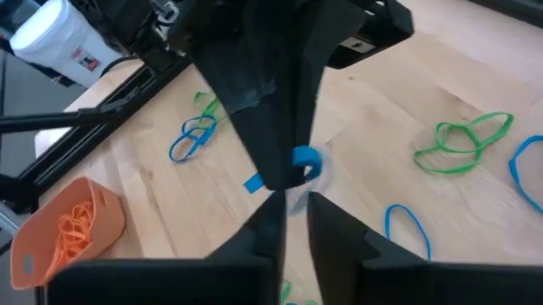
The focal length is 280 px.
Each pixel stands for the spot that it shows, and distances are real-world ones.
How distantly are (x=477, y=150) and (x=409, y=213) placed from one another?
3.55 inches

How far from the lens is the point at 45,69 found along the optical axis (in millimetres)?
1988

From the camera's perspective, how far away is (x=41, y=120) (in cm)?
43.8

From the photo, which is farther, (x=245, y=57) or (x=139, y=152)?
(x=139, y=152)

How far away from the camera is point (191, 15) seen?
0.100 m

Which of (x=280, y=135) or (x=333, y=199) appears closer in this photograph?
(x=280, y=135)

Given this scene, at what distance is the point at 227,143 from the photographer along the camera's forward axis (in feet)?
1.300

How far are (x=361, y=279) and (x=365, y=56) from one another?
0.511 ft

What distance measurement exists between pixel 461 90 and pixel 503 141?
0.230 feet

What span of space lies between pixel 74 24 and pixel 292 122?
223.0 centimetres

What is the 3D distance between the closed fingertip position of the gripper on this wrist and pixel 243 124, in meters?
0.038

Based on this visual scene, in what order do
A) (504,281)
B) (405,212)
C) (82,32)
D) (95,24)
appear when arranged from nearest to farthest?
(504,281) → (405,212) → (95,24) → (82,32)

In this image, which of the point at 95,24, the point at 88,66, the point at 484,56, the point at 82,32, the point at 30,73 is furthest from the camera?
the point at 30,73

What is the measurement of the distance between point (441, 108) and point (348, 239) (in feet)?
0.965

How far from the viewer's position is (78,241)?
39.3 cm

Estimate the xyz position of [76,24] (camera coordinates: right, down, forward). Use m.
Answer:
(-1.260, -0.836, 1.755)

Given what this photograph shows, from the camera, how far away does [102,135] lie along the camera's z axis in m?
0.512

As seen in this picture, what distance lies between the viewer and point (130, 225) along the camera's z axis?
40.6 cm

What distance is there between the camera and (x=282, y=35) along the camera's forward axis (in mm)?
106

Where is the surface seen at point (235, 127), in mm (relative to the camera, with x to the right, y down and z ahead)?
(-15, -11, 115)

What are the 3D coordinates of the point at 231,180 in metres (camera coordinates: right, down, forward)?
(-0.055, 0.034, 0.369)

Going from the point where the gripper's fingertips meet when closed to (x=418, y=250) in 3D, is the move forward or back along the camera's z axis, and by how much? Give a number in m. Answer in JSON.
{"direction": "forward", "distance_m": 0.145}

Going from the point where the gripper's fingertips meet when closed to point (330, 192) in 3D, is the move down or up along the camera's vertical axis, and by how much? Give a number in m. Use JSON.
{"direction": "down", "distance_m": 0.025}

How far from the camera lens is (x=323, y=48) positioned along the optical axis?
0.115 m

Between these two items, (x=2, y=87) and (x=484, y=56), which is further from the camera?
(x=2, y=87)

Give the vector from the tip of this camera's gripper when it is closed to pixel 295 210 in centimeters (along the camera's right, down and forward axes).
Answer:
(1.7, 4.6, 20.7)

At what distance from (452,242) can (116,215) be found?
418mm
